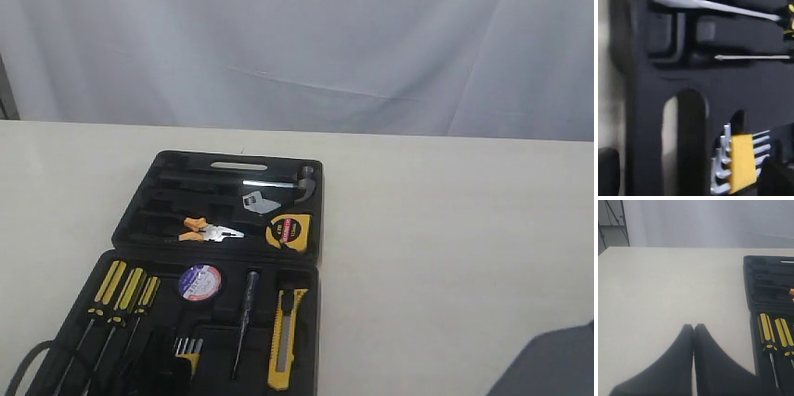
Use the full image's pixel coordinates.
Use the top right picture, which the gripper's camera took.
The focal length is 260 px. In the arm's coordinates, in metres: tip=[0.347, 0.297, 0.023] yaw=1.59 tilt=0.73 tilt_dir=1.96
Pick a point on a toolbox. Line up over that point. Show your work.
Toolbox: pixel (641, 149)
Spot straight below the gripper: (658, 167)
Offset right in the image ≈ -0.022 m
Offset up in the image ≈ 0.017 m
Image right, in the arm's axes = (cos(yaw), sin(yaw)) = (cos(1.59), sin(1.59)) = (-0.019, 1.000)
Image up, in the arm's axes = (-sin(yaw), cos(yaw)) = (-1.000, -0.019)
Move = offset right · image right + offset up · image up = -0.022 · (-0.019, 1.000) + 0.017 · (-1.000, -0.019) = (-0.017, -0.022) m
New position = tip + move = (0.347, 0.297) + (-0.017, -0.022) = (0.330, 0.275) m
Distance to move = √((-0.017)² + (-0.022)²) = 0.028 m
Lined up to begin with (within 0.02 m)? 0.028 ≥ 0.02, so no
